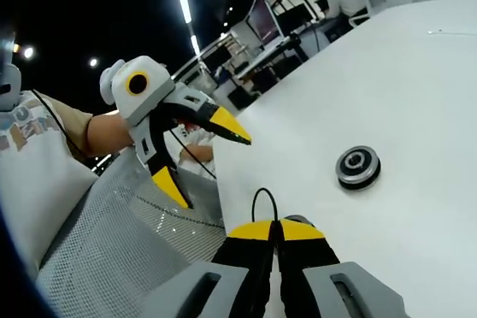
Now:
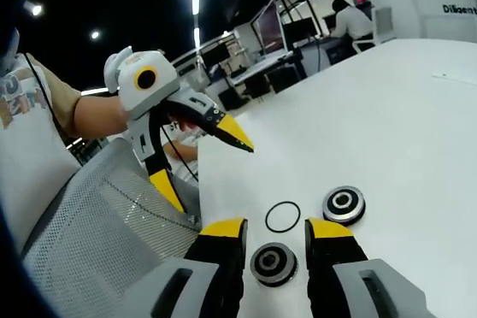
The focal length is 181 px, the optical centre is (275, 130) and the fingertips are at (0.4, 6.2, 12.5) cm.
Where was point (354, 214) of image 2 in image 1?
[369, 172]
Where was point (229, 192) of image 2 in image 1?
[241, 183]
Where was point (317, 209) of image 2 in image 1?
[331, 175]
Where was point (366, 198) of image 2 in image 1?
[378, 155]
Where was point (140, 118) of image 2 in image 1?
[140, 123]
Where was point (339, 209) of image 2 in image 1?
[353, 170]
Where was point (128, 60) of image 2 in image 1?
[120, 70]
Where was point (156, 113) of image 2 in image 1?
[155, 116]
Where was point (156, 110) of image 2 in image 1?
[155, 114]
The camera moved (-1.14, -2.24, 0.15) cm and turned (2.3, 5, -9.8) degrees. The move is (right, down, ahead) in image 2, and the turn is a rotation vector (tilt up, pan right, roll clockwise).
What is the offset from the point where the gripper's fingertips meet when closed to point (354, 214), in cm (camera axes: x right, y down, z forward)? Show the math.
Same point in image 1: (369, 172)
Lens distortion: too large to triangulate
Depth by eye ≈ 14.0 cm
Right of the camera ≈ 7.1 cm
Down from the camera ≈ 7.6 cm
Offset = (right, down, depth) − fingertips = (7.1, 7.6, 14.0) − (0.4, 6.2, 12.5) = (6.7, 1.4, 1.5) cm
Would the fingertips close on that exact spot? no
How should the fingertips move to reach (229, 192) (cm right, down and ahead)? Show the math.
Same point in image 1: (241, 183)
Lens distortion: too large to triangulate
Depth by eye ≈ 26.8 cm
Right of the camera ≈ -7.3 cm
Down from the camera ≈ 9.9 cm
Offset = (right, down, depth) − fingertips = (-7.3, 9.9, 26.8) − (0.4, 6.2, 12.5) = (-7.7, 3.7, 14.3) cm
Would the fingertips close on that exact spot? no
